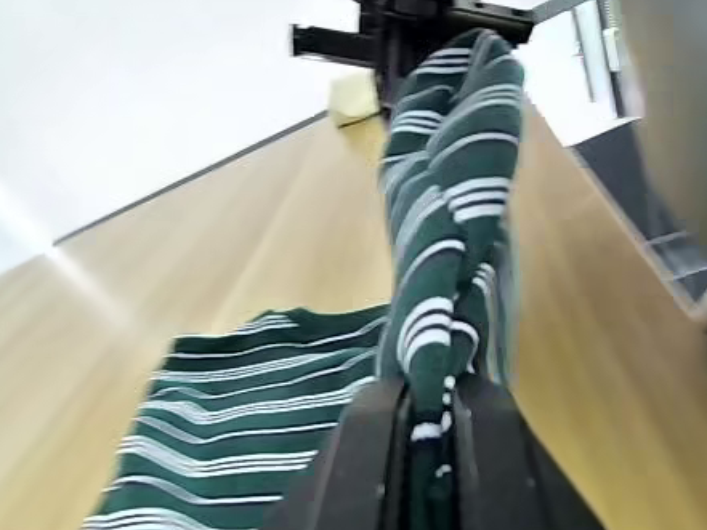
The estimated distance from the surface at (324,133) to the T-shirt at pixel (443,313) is 67 cm.
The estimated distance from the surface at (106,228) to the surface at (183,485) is 68 cm.
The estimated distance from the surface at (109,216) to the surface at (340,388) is 79 cm.
